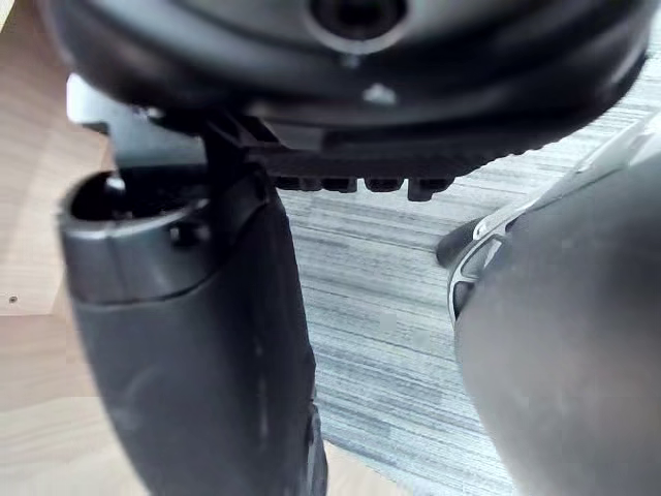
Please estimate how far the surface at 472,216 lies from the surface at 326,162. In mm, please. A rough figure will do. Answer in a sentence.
Between the surface at 472,216 and the surface at 326,162, the distance is 552 millimetres.

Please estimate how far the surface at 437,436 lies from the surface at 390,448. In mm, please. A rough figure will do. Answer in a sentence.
Between the surface at 437,436 and the surface at 390,448, the distance is 83 millimetres.

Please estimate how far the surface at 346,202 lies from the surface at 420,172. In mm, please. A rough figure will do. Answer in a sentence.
Between the surface at 346,202 and the surface at 420,172, the distance is 553 millimetres.

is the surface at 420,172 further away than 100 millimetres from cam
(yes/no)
No

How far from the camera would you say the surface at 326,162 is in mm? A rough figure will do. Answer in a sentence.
The surface at 326,162 is at a depth of 71 millimetres.

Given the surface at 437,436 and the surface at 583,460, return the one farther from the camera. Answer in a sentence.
In terms of distance to the camera, between the surface at 437,436 and the surface at 583,460 the larger belongs to the surface at 437,436.

